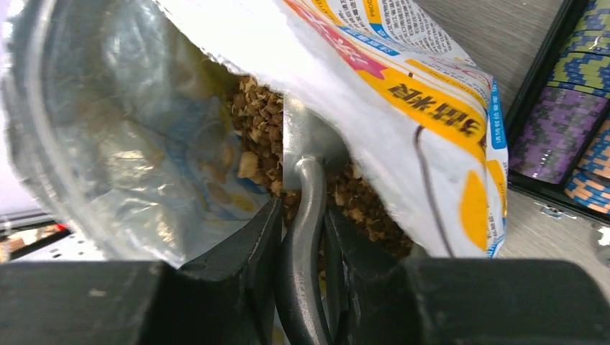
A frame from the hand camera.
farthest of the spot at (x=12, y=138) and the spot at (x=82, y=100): spot at (x=82, y=100)
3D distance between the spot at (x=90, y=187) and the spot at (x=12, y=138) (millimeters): 31
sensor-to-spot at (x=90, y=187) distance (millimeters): 133
